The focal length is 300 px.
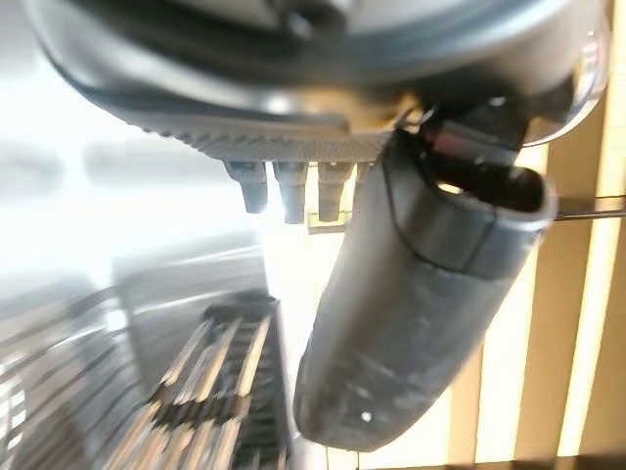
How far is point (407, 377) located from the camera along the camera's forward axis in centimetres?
6.3

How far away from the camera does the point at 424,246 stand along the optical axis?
4.9 cm

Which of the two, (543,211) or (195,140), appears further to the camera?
(195,140)

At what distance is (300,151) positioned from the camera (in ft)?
0.26

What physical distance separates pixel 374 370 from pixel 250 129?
57 millimetres

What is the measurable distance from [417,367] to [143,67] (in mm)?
73

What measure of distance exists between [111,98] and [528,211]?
75 millimetres

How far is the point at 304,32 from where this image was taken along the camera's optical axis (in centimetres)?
4.3

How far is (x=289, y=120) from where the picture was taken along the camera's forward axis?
5.7 cm

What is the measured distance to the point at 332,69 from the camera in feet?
0.15

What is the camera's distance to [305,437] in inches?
3.36

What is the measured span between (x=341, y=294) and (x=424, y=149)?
0.109ft

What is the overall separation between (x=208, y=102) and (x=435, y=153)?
0.136ft

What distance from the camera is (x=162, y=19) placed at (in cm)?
4.1

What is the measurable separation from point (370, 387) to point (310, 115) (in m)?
0.06

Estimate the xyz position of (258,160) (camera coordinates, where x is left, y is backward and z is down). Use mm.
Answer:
(21, -92, -28)

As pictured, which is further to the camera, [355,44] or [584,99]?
[584,99]

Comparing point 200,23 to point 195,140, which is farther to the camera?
point 195,140

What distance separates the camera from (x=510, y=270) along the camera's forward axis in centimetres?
5.2

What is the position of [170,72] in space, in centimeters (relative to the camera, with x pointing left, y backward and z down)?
(2.5, -4.7, -2.8)

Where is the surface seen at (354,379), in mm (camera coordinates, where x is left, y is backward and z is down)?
(-7, -67, 29)
